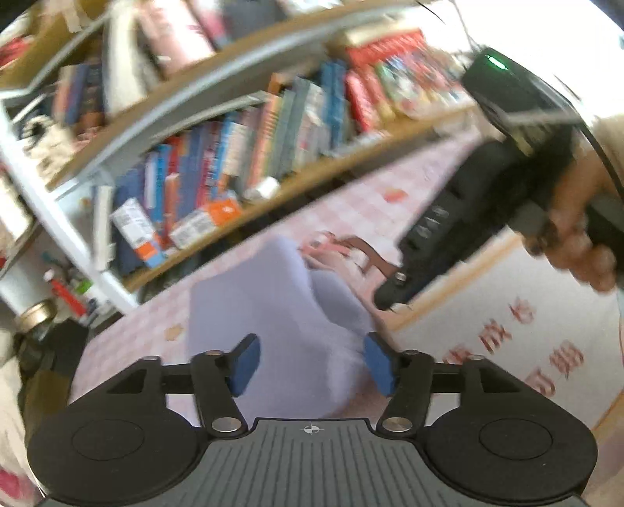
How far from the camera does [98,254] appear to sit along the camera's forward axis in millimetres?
454

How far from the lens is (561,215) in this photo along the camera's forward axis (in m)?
0.112

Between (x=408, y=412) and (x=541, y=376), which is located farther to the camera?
(x=541, y=376)

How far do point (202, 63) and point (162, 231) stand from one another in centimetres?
35.2

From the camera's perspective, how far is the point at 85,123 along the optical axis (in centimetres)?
38.6

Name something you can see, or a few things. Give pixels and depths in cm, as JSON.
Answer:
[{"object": "lavender garment", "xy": [281, 296], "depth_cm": 27.5}]

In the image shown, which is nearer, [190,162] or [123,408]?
[123,408]

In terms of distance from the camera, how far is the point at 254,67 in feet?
1.896

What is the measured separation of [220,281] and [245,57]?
0.450 metres

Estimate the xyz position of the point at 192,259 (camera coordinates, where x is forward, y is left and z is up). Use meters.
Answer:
(0.654, 0.289, 0.021)

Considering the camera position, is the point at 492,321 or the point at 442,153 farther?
the point at 442,153

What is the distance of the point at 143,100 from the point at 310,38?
1.171ft

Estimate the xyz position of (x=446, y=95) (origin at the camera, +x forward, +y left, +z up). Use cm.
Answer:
(53.2, -30.4, 39.7)

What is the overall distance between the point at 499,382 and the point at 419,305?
206 mm

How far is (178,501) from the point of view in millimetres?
35

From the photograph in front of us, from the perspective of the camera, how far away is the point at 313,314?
0.242 metres

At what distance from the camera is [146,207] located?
527mm

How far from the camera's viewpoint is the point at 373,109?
593 mm
